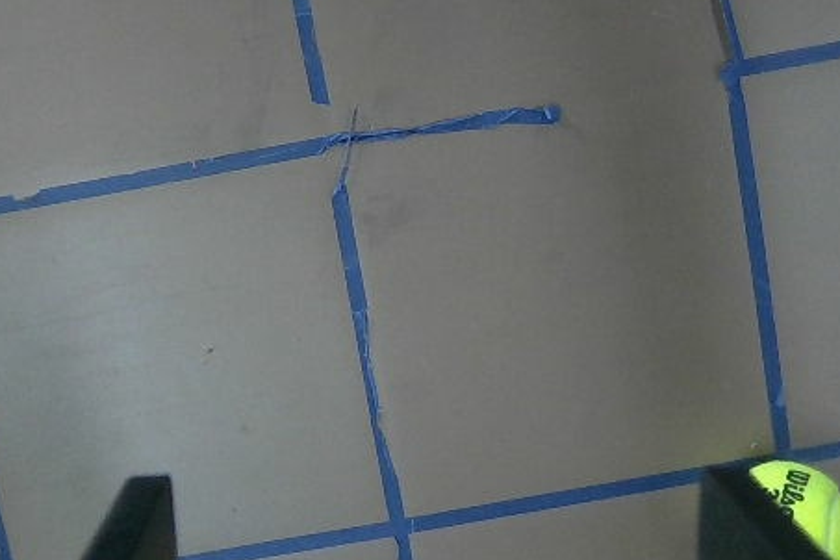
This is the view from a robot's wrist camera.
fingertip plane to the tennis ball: 0.31 meters
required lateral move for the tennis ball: right
